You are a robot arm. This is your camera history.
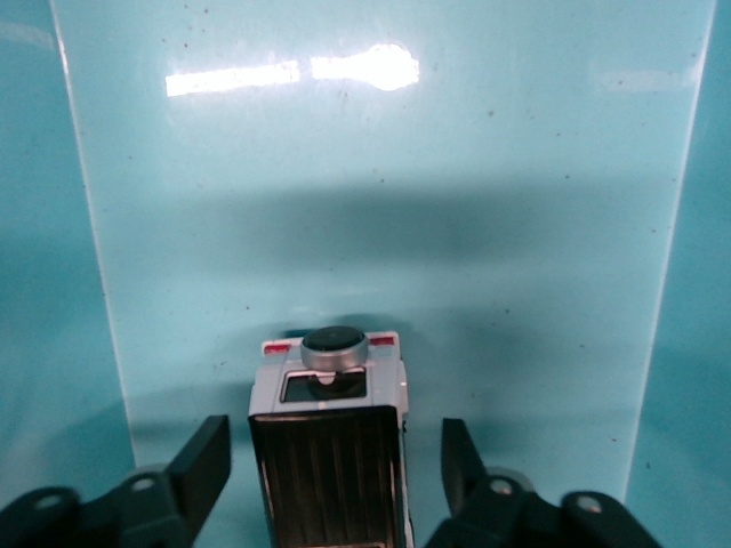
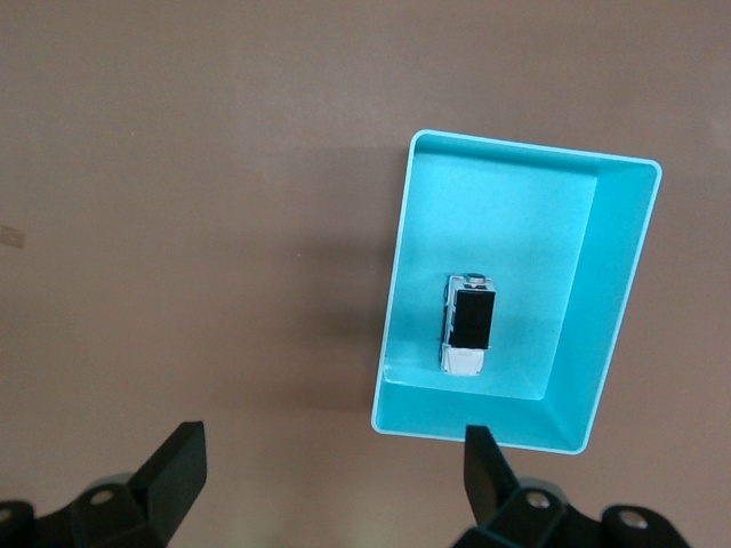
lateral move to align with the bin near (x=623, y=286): 10.7 inches to the right
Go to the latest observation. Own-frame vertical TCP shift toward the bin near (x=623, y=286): up
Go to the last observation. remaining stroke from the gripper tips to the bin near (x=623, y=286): 11.1 inches
